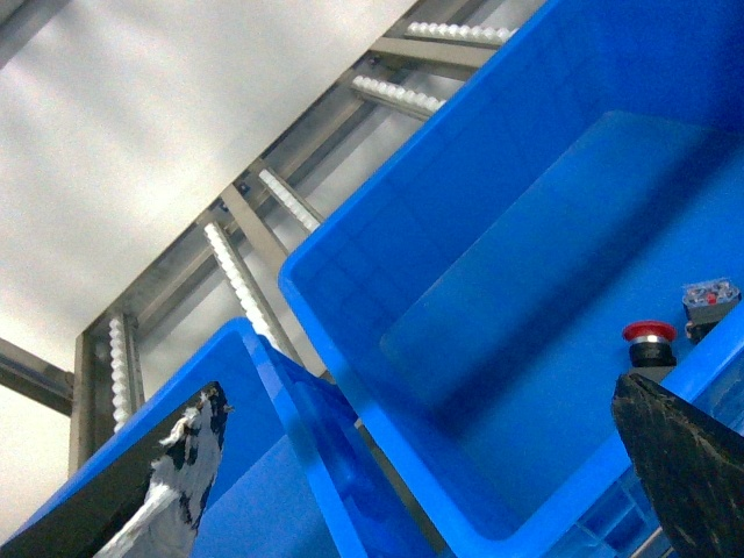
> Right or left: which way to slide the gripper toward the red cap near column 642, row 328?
For the red cap near column 642, row 328, it's right.
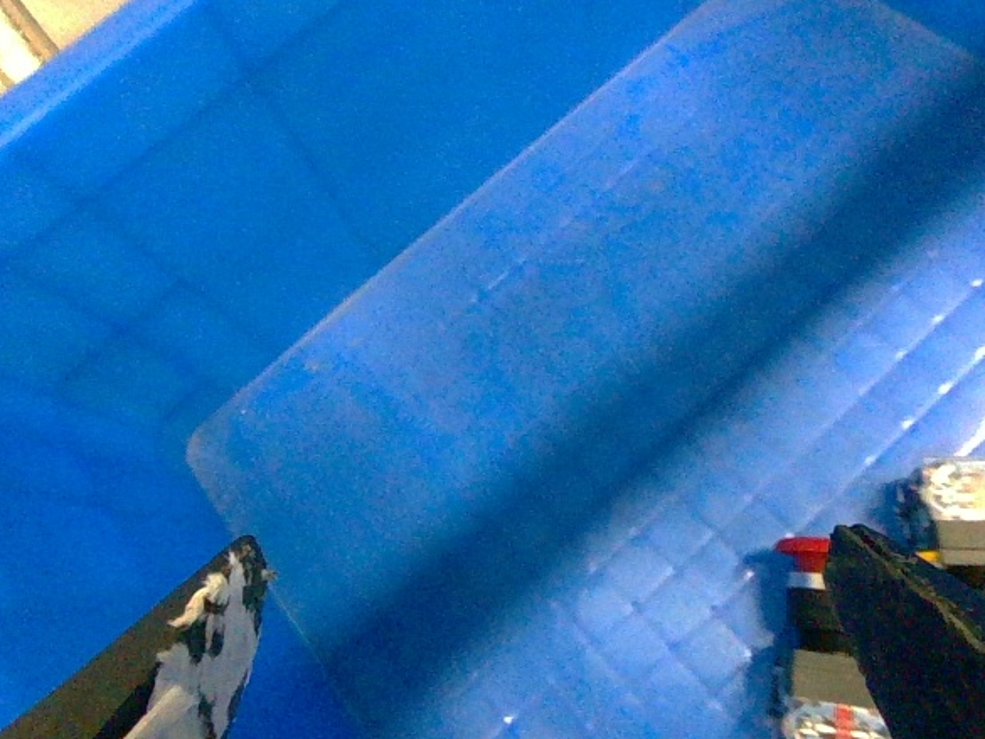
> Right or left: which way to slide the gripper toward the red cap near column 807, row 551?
For the red cap near column 807, row 551, it's right.
